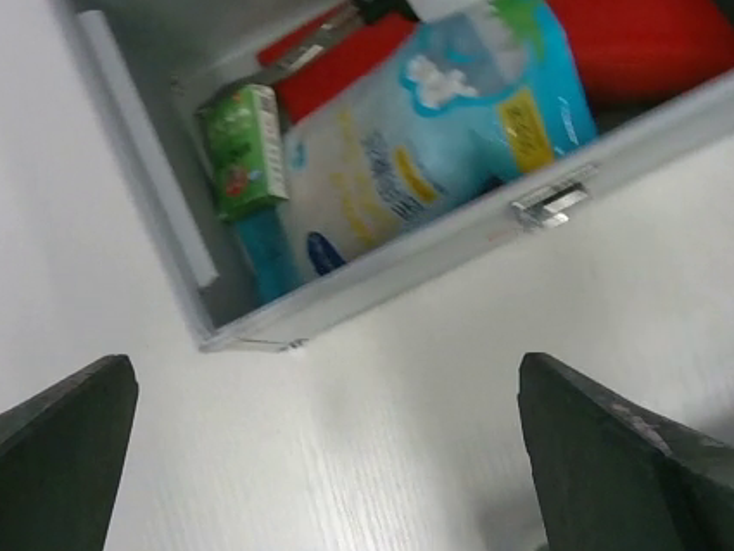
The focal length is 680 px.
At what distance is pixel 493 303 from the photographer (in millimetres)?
321

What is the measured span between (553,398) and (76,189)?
30.2 cm

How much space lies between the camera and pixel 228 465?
0.326 meters

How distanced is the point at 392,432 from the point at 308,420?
41 millimetres

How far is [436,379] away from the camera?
0.320 m

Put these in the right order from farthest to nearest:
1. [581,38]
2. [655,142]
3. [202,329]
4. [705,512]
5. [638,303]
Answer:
[638,303] > [581,38] > [655,142] > [202,329] > [705,512]

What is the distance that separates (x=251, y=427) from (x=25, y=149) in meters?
0.196

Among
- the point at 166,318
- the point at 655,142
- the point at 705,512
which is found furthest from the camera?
the point at 166,318

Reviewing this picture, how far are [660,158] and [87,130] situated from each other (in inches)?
11.12

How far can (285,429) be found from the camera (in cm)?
32.5

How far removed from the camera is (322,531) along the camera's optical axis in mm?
318

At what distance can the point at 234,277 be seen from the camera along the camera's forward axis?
0.276m

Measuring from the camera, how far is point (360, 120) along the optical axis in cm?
28.6

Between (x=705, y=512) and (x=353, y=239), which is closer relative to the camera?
(x=705, y=512)

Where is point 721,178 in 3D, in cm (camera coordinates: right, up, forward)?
(16.2, 4.4, 31.6)

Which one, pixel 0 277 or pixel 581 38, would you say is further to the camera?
pixel 0 277

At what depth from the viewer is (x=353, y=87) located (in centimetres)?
30.0

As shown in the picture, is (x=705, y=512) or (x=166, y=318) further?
(x=166, y=318)

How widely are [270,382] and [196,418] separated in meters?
0.042

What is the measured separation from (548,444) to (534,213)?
0.110m

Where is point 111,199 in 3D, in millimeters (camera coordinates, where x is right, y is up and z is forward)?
(-135, 40, 349)

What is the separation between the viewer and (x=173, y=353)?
33.5 cm

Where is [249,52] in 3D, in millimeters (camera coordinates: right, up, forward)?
(-61, 115, 347)
